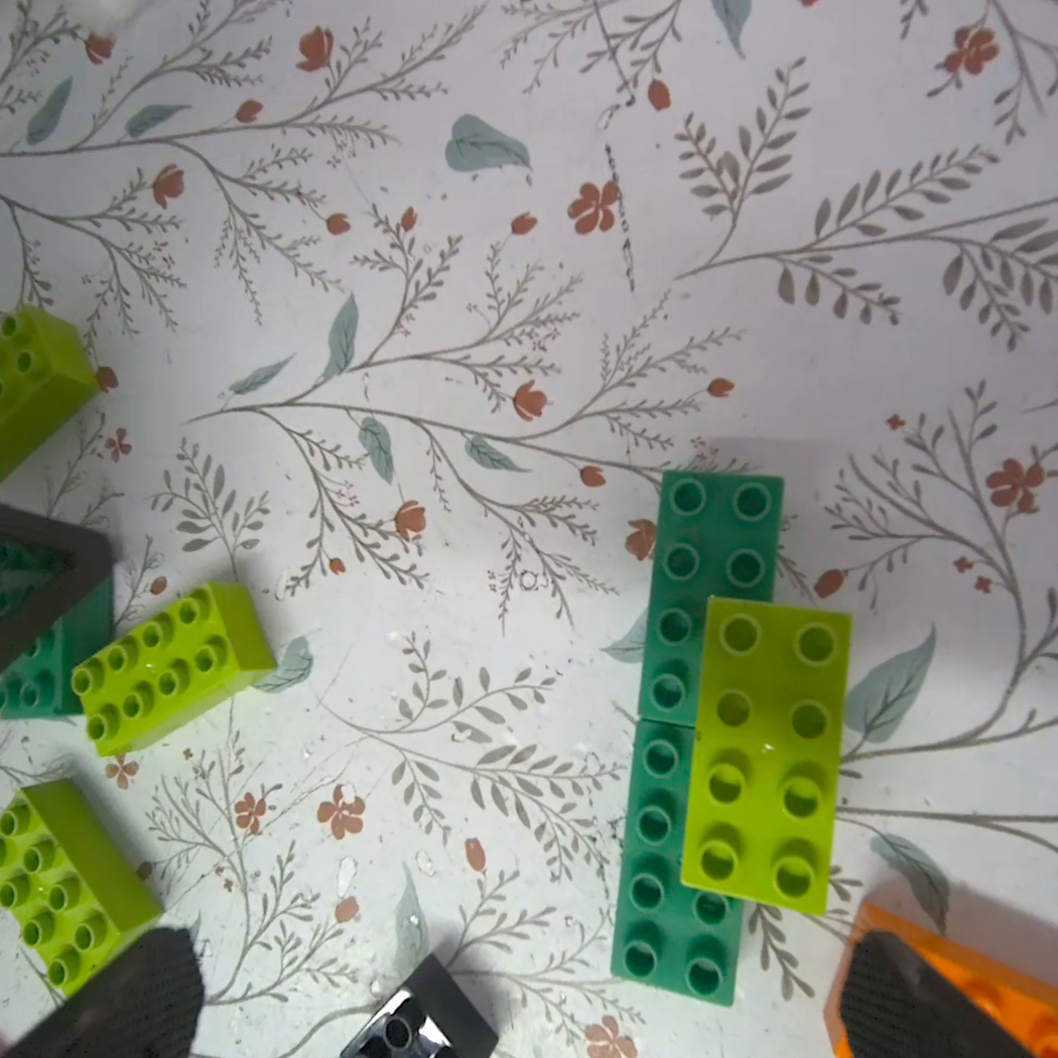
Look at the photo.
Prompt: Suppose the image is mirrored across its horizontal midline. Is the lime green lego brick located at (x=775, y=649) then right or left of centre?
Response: right

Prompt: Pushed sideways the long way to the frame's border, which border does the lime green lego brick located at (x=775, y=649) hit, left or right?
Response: left

